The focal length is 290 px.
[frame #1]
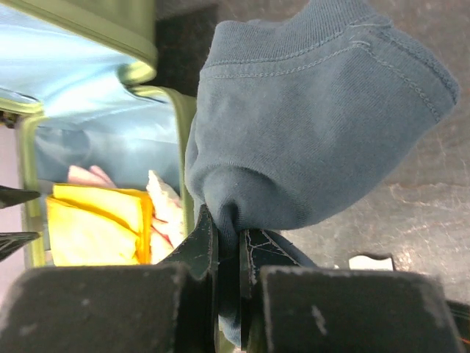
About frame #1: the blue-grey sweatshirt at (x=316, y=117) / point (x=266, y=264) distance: 2.6in.
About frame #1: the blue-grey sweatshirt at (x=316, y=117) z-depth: 4.6in.
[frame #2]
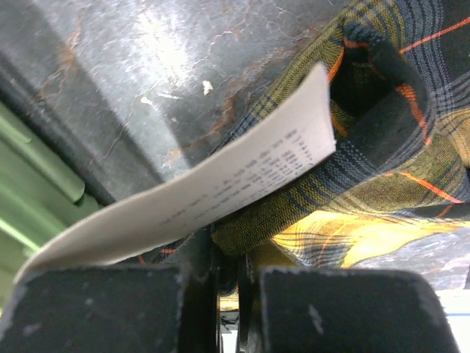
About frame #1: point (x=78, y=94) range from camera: 16.2in.
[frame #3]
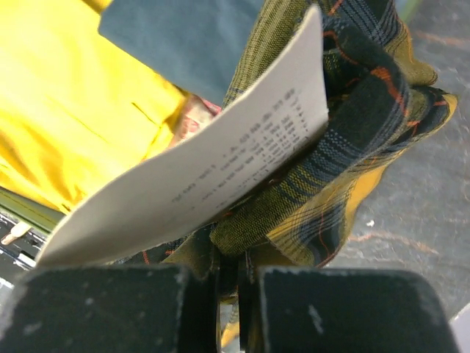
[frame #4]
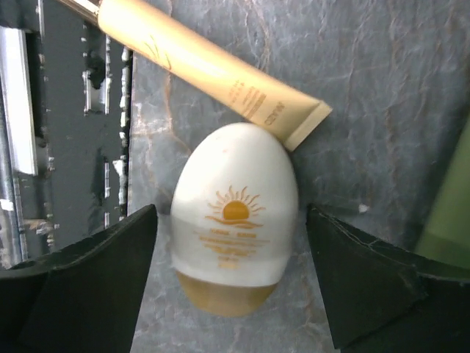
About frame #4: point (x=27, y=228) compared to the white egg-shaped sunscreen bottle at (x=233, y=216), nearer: The white egg-shaped sunscreen bottle at (x=233, y=216).
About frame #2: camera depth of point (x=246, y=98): 7.8in.
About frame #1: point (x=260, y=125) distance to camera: 4.7in.
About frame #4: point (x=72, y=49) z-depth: 5.1in.
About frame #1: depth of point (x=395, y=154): 4.7in.
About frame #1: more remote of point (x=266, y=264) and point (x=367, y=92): Point (x=367, y=92).
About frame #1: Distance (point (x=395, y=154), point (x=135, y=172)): 19.5in.
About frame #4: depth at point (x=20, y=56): 5.1in.
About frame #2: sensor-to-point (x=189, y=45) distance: 7.0in.
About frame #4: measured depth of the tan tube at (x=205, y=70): 4.5in.
